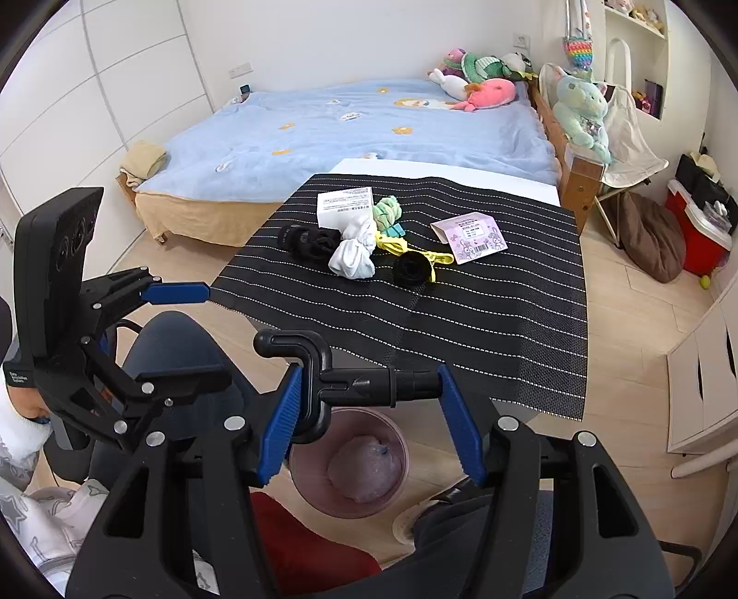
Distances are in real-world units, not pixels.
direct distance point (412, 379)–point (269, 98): 199 centimeters
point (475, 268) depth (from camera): 28 centimeters
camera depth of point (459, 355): 23 centimeters
